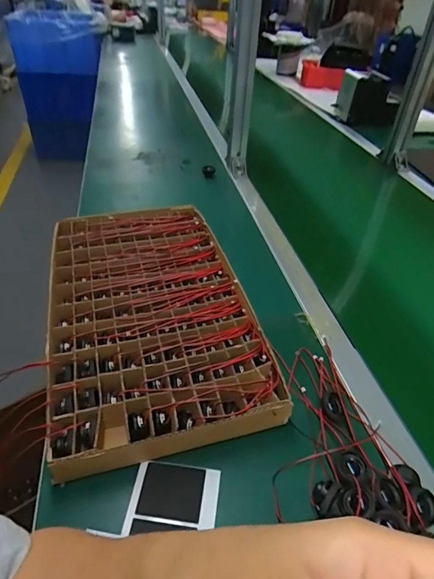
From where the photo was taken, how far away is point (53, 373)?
1.457ft

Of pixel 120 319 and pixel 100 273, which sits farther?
pixel 100 273

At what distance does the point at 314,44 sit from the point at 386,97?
1.02m

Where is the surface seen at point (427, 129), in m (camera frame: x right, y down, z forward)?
(0.730, -0.554, 1.348)

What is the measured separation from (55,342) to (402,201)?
100.7cm

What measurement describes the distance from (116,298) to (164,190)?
49.1cm

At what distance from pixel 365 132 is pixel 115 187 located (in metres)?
1.04

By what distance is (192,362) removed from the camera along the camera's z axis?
17.53 inches

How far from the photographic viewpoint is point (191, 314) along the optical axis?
50.8cm

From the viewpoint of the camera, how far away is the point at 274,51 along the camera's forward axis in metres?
2.35

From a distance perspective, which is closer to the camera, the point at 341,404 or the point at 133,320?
the point at 341,404

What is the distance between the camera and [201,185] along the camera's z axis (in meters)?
0.95

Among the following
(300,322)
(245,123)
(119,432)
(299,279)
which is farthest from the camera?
(245,123)

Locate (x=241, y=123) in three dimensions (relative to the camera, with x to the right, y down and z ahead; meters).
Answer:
(0.063, -0.418, 0.979)

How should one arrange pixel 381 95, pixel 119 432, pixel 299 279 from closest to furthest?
pixel 119 432, pixel 299 279, pixel 381 95

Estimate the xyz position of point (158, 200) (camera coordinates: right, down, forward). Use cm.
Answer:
(-14.0, -21.3, 93.2)

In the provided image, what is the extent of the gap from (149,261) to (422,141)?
123.7 centimetres

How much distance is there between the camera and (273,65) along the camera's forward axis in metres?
2.16

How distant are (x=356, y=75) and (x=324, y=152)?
0.29 meters

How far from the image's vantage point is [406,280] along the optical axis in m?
1.22

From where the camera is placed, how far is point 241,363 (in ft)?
1.48

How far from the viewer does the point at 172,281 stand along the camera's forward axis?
560 millimetres

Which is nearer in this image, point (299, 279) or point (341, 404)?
point (341, 404)
